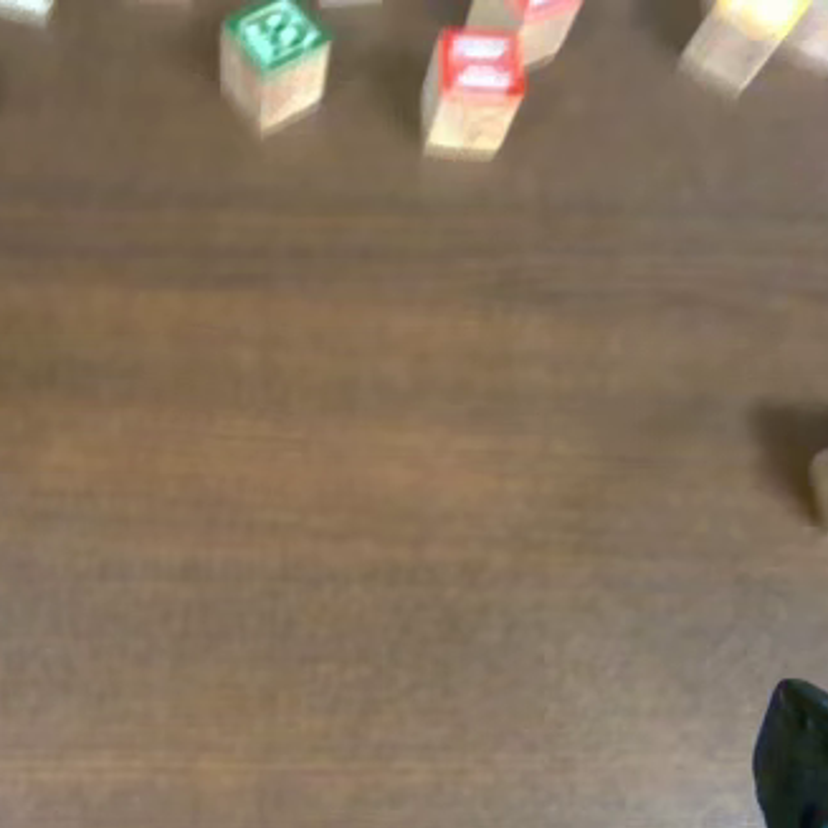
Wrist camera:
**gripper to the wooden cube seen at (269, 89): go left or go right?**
Left.

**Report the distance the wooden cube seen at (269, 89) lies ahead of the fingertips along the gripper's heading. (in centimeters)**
About 26.2 cm.

